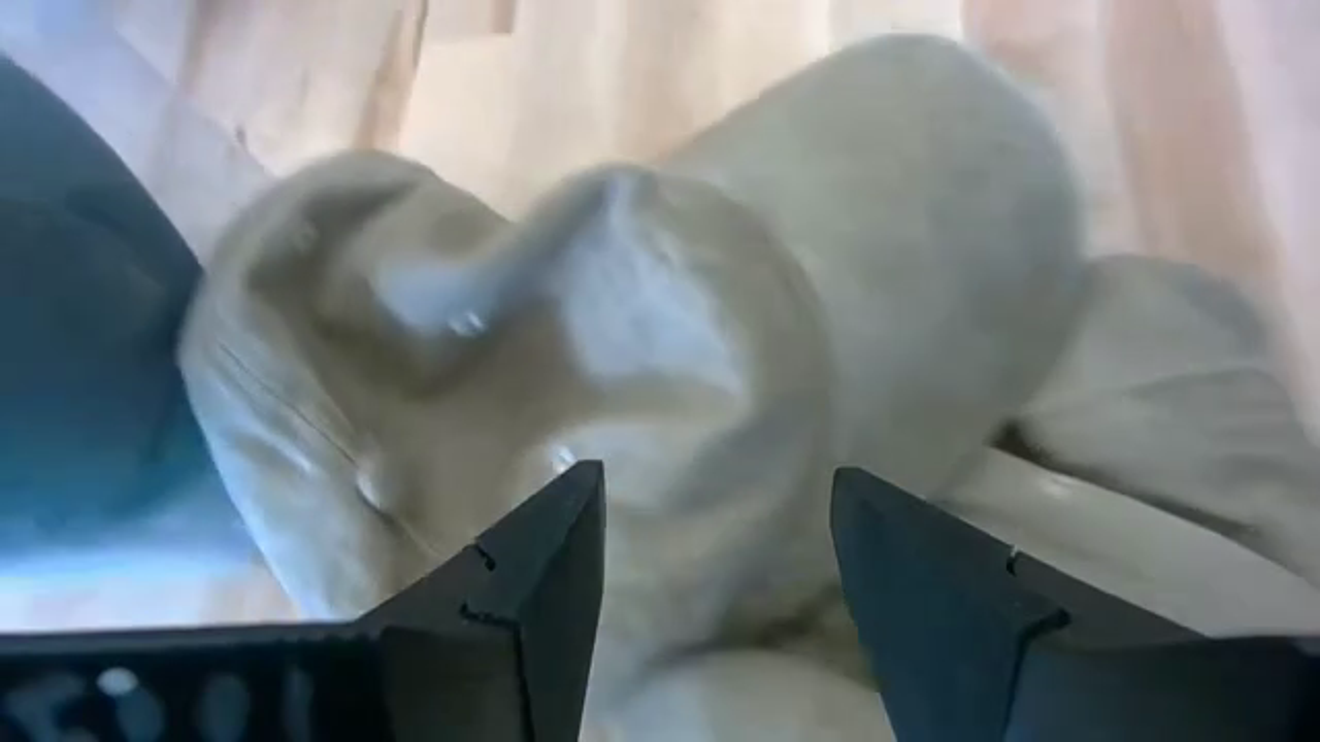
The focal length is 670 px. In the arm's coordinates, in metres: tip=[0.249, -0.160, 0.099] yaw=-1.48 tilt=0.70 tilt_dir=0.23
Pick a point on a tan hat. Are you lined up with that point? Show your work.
Tan hat: pixel (681, 351)
Where the gripper would land if it went straight down: (734, 523)
Offset right in the image: about -0.011 m
Offset up in the image: about 0.036 m
Image right, in the arm's axes = (cos(yaw), sin(yaw)) = (cos(-1.48), sin(-1.48)) = (0.091, -0.996)
Image up, in the arm's axes = (-sin(yaw), cos(yaw)) = (0.996, 0.091)
Move = offset right * image right + offset up * image up = -0.011 * (0.091, -0.996) + 0.036 * (0.996, 0.091) = (0.035, 0.014) m
Goal = tip + move = (0.249, -0.160) + (0.035, 0.014) = (0.284, -0.146) m
Distance to move = sqrt(0.035^2 + 0.014^2) = 0.038 m
Lined up (within 0.02 m)? 0.038 >= 0.02, so no
